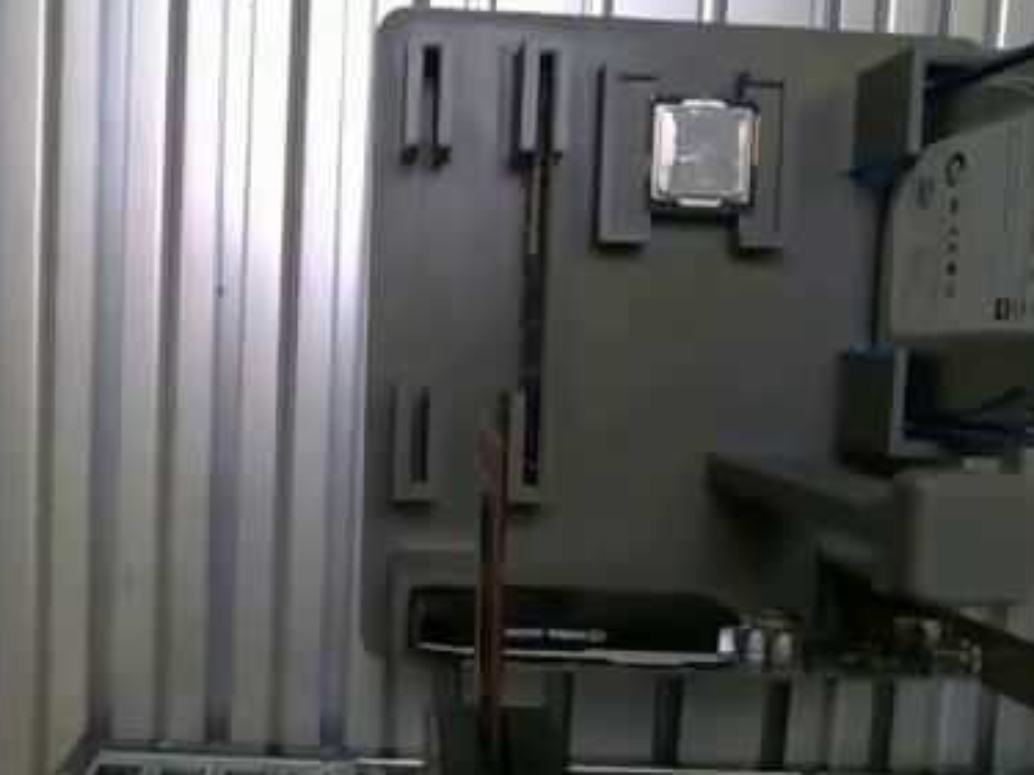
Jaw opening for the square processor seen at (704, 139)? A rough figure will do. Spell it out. three centimetres
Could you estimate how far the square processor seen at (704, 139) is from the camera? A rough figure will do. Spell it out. thirty-five centimetres
